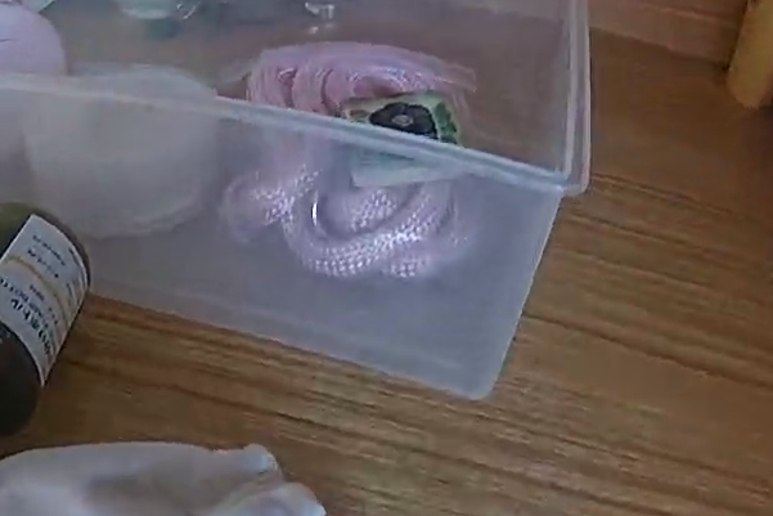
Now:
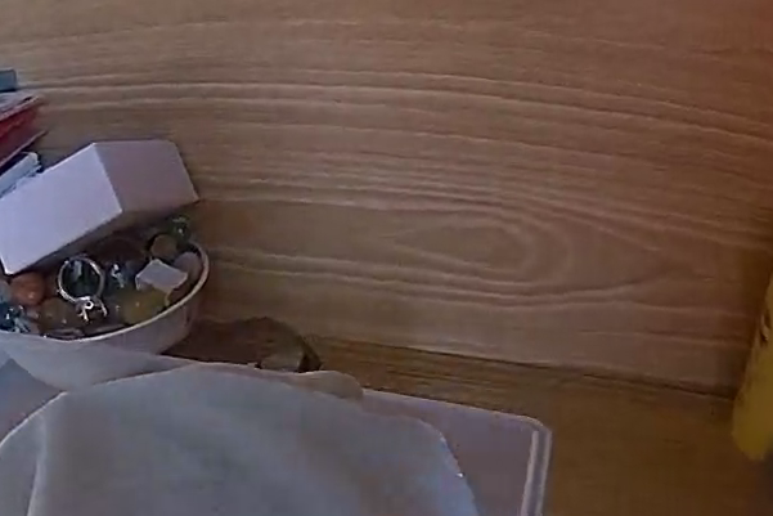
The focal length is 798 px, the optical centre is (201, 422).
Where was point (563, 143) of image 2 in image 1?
out of view
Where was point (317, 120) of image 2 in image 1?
out of view
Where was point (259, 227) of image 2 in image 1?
out of view
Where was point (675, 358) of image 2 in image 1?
[676, 31]
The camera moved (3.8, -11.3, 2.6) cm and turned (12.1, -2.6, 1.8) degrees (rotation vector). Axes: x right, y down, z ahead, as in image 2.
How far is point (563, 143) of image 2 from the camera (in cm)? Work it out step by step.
Match in image 1: out of view, so can't triangulate
Depth by eye: about 30.0 cm
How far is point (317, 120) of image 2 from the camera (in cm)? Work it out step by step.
Match in image 1: out of view, so can't triangulate
Depth by eye: about 33.7 cm
